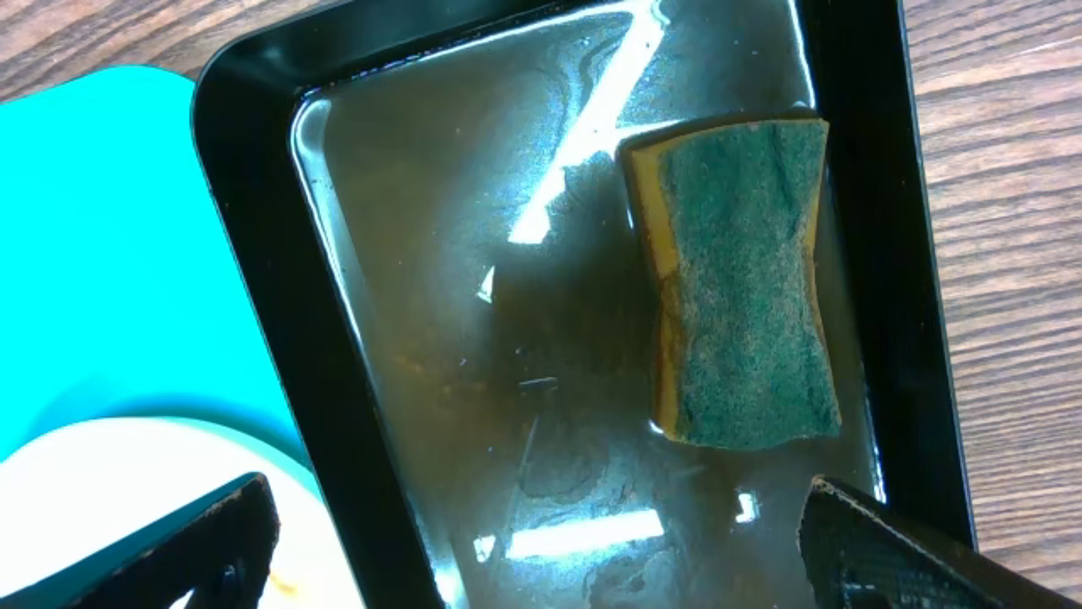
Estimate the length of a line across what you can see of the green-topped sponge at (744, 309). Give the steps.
Physical size ≈ 9.3 cm
Endpoints: (724, 127), (759, 446)
Size in pixels = √((759 - 724)² + (446 - 127)²) = 321 px
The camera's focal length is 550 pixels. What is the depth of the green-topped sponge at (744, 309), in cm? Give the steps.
Depth = focal length × physical size / size in pixels = 550 × 9.3 / 321 = 15.9 cm
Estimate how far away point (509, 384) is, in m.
0.20
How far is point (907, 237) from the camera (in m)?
0.14
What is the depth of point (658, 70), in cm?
17.4
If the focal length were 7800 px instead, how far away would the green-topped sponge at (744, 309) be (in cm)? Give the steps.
Depth = focal length × physical size / size in pixels = 7800 × 9.3 / 321 = 226.0 cm
